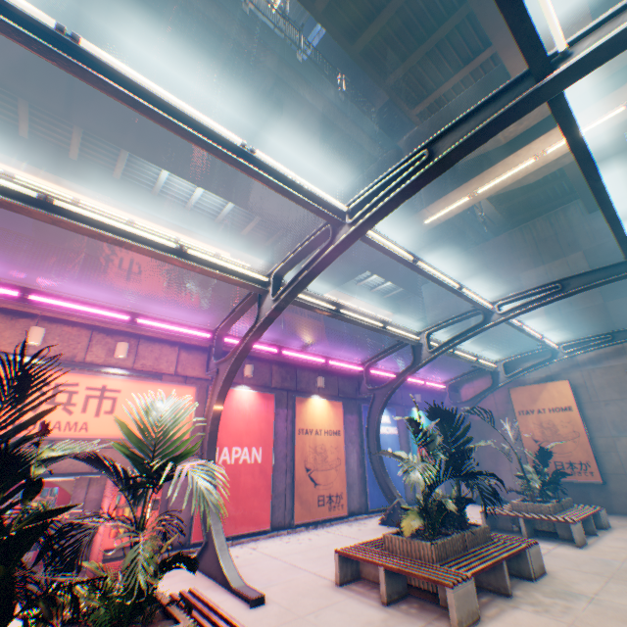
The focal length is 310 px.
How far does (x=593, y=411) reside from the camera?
47.8 ft

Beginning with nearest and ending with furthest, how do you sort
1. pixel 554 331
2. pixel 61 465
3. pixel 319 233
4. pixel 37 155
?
pixel 319 233 → pixel 61 465 → pixel 37 155 → pixel 554 331

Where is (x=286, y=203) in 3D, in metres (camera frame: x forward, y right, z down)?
(15.62, -1.34, -5.49)

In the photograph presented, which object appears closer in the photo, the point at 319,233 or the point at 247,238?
the point at 319,233

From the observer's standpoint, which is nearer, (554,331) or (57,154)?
(57,154)

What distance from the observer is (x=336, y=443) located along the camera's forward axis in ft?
43.1

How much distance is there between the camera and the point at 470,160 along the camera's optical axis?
12773 mm

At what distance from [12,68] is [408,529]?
17.2 meters

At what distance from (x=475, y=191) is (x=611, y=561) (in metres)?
12.4

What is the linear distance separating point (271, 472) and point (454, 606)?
23.5 feet

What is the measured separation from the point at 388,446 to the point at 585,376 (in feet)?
33.0

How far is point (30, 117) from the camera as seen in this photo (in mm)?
12984

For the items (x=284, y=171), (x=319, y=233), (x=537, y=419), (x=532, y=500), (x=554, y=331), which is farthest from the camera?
(x=554, y=331)

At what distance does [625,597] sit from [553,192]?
18339 mm

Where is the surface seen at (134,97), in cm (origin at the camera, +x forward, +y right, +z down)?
(410, -234, -283)

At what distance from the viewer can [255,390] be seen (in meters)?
11.5

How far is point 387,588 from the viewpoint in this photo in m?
5.70

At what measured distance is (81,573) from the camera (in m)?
7.15

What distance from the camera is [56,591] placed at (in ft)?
9.42

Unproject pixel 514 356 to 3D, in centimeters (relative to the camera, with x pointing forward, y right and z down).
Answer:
(1627, 1045, 221)

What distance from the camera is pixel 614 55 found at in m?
3.58

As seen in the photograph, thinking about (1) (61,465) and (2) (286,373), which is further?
(2) (286,373)

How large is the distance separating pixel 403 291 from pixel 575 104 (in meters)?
18.1
